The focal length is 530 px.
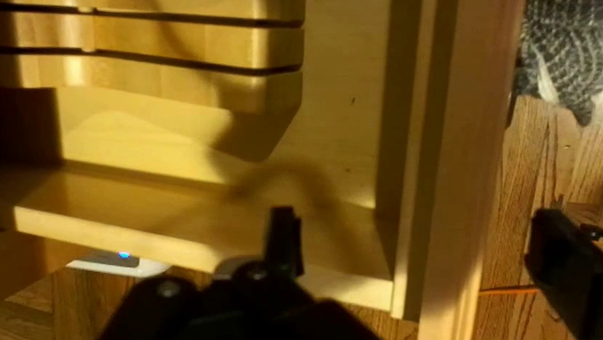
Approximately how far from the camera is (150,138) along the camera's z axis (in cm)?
34.8

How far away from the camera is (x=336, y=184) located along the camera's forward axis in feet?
1.02

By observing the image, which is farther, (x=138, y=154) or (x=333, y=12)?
(x=138, y=154)

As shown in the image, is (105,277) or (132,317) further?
(105,277)

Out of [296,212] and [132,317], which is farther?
[296,212]

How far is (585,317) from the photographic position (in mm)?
130

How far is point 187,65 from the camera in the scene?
287 millimetres

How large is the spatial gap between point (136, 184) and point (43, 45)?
0.10 meters

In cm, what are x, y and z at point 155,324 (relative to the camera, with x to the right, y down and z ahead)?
(-2.7, 2.9, 10.0)

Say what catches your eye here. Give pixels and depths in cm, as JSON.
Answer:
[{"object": "slotted wooden knife insert", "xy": [139, 30], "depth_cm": 29.4}]

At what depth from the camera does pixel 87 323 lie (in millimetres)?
1501

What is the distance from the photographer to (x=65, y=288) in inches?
58.88

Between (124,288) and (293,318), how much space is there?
1430 mm

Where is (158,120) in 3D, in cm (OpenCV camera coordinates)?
(-9.1, -3.1, 34.2)

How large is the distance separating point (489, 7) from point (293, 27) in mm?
128

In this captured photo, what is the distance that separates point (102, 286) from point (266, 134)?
1283mm

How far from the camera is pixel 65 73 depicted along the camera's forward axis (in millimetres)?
313

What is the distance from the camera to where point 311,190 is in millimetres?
317
